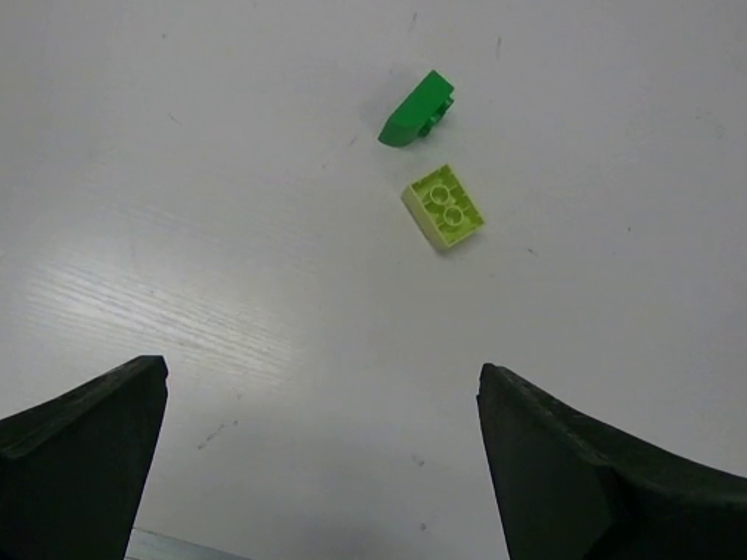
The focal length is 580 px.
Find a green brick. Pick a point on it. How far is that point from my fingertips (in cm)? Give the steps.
Where the fingertips would meet: at (318, 375), depth ~ 14.9 cm
Green brick: at (448, 217), depth ~ 37.7 cm
Forward = object depth - fingertip depth = 37.7 - 14.9 = 22.8 cm
Right of the fingertips ~ 7.6 cm
Down from the fingertips ~ -7.7 cm
Total distance = sqrt(forward**2 + right**2 + down**2) = sqrt(22.8**2 + 7.6**2 + (-7.7)**2) = 25.2 cm
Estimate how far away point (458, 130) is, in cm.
39.8
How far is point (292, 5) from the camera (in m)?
0.392
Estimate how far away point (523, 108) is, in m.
0.408
